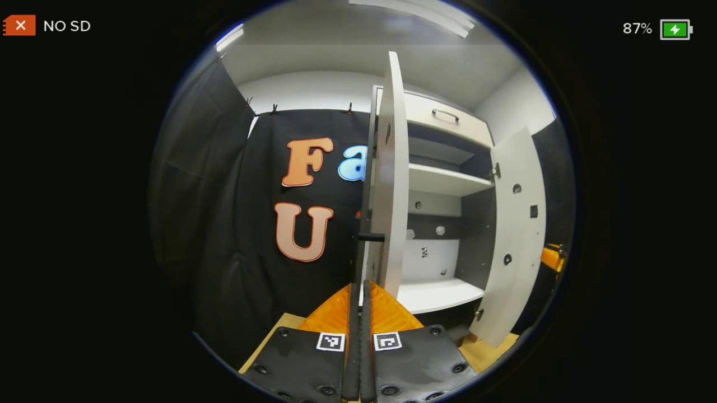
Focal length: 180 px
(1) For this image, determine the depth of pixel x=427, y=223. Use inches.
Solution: 27.3 in
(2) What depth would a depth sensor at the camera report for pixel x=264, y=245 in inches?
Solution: 33.9 in
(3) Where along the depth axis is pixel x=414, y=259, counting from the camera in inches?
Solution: 26.8 in
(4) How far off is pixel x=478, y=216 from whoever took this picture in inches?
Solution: 22.9 in
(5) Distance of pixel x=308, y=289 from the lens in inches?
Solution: 32.2 in
